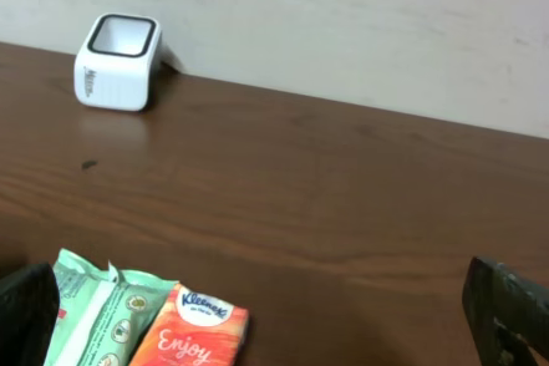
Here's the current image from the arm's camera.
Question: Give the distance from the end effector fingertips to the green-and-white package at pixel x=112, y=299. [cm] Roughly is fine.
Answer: 17cm

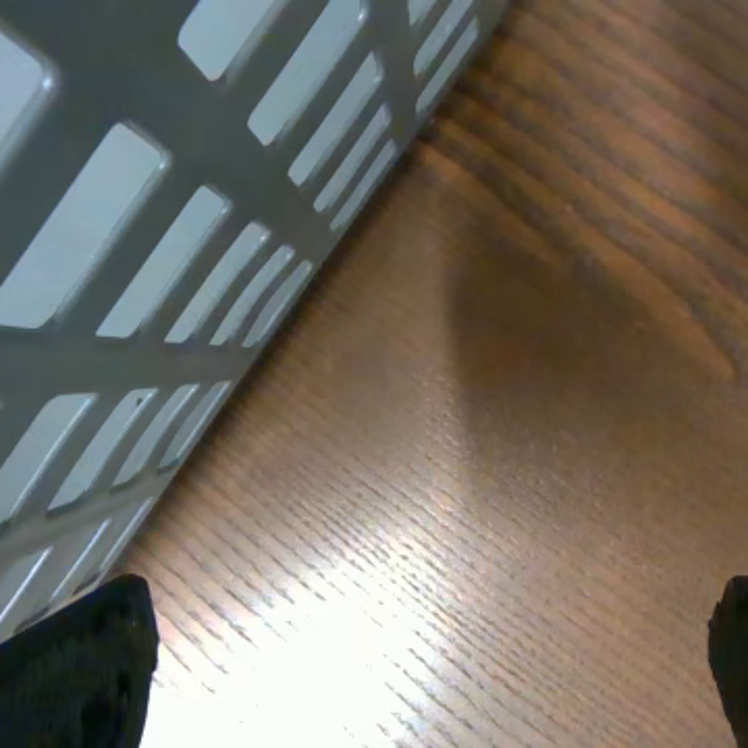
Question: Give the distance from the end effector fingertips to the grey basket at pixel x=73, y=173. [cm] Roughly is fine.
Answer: 7cm

